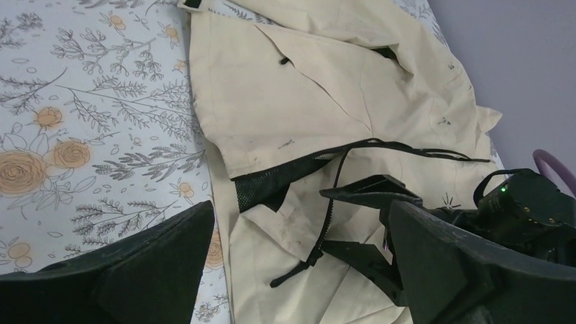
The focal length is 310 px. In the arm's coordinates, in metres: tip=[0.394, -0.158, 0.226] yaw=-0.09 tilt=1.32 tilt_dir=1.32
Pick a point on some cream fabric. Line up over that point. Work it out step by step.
Cream fabric: pixel (280, 111)
Spot straight below the gripper: (194, 255)
Error right in the image: about 0.084 m
Error up in the image: about 0.192 m
Image right, in the arm's axes = (cos(yaw), sin(yaw)) = (cos(-0.09), sin(-0.09)) = (0.996, -0.090)
Image up, in the arm's axes = (-sin(yaw), cos(yaw)) = (0.090, 0.996)
Move = error right * image right + error up * image up = 0.084 * (0.996, -0.090) + 0.192 * (0.090, 0.996) = (0.101, 0.184) m
Goal = tip + move = (0.394, -0.158) + (0.101, 0.184) = (0.495, 0.026) m
Distance to move = sqrt(0.101^2 + 0.184^2) = 0.210 m
Lined up before moving (within 0.02 m)? 0.210 >= 0.02, so no
